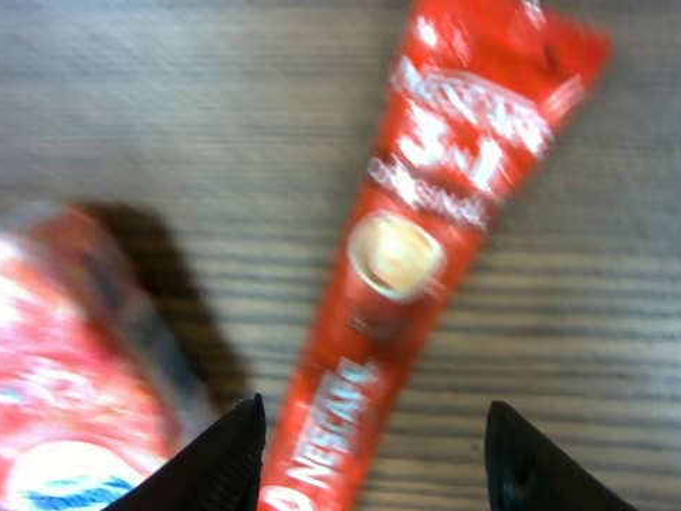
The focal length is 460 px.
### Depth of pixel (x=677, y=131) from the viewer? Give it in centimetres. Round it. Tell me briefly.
Roughly 9 cm from the viewpoint.

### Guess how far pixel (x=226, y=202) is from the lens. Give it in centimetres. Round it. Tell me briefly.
It's roughly 11 cm from the lens.

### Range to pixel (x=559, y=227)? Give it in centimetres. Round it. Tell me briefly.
It's roughly 10 cm from the lens.

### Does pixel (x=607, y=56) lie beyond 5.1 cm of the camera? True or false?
True.

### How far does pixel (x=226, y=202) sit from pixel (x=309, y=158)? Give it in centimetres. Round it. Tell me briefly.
It's about 2 cm.

